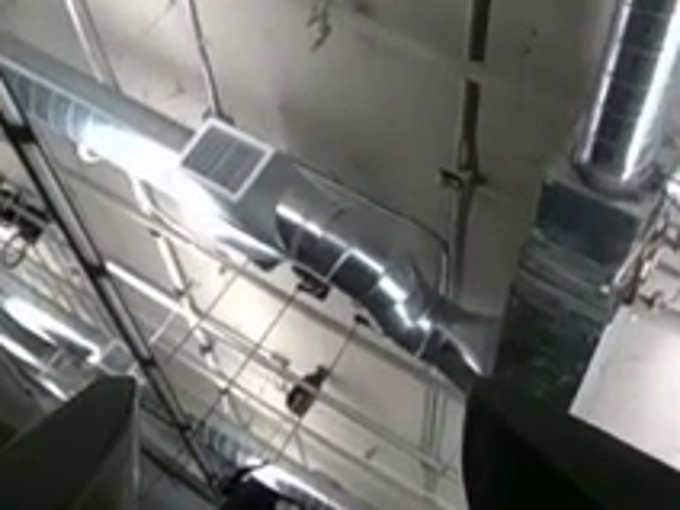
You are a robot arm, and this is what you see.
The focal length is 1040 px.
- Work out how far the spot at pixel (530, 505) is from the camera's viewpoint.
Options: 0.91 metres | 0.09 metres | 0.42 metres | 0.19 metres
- 0.09 metres
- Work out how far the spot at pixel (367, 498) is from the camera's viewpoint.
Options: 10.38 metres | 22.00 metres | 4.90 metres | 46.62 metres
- 4.90 metres
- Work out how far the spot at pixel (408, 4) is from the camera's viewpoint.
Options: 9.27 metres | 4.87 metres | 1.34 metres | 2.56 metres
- 2.56 metres
